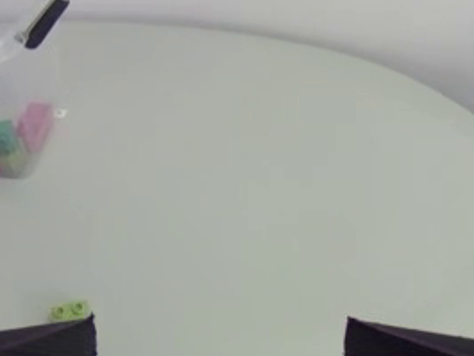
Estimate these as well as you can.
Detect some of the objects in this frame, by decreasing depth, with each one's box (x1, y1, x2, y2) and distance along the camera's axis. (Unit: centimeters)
1. pink block: [18, 102, 54, 154], 39.3 cm
2. green block: [50, 301, 91, 324], 32.7 cm

